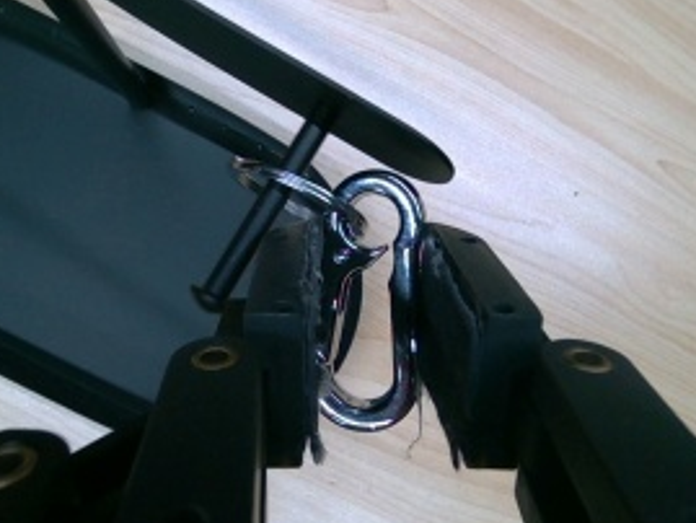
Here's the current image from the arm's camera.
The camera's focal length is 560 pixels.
[request] Please tell me the depth of the surface at [658, 151] as seen from the camera.
[reply] ~31.3 cm.
[request] From this vantage point, how far off is the surface at [513, 343]?
[reply] ~7.7 cm.
[request] Not the pixel distance, the real one: how far is the surface at [648, 1] from the silver carabiner at [371, 317]?
[reply] ~23.1 cm.
[request] How far does the camera sit from the silver carabiner at [371, 317]?
[reply] ~29.3 cm.
[request] Depth ordering question: the surface at [648, 1] in front of the surface at [195, 353] relative to the camera?
[reply] No.
[request] Let me know the depth of the surface at [156, 205].
[reply] ~27.8 cm.
